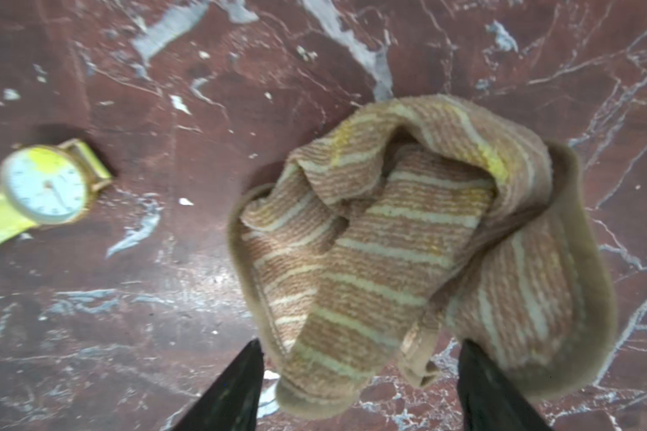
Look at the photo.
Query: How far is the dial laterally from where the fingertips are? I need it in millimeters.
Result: left 125 millimetres
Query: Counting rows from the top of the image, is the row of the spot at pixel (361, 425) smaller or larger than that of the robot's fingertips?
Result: larger
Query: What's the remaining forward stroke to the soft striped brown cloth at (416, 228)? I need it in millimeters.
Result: 18 millimetres
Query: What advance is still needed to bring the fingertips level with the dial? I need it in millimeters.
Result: 39 millimetres
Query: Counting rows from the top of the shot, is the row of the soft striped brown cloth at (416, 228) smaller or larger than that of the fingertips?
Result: smaller
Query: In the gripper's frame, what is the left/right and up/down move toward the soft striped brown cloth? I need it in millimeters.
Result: right 18 millimetres, up 35 millimetres
